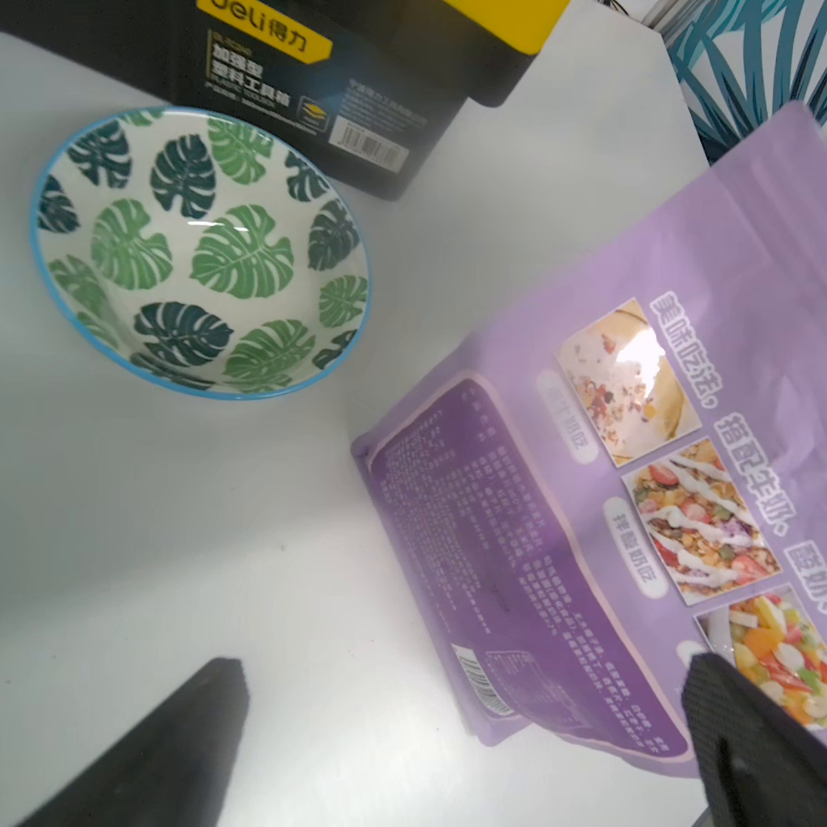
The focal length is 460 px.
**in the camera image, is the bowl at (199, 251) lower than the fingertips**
No.

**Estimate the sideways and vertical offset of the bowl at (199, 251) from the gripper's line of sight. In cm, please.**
Left by 13.0 cm and up by 5.1 cm.

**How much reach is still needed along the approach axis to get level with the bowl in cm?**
17.5 cm.

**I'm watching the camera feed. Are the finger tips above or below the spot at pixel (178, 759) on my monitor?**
Above.

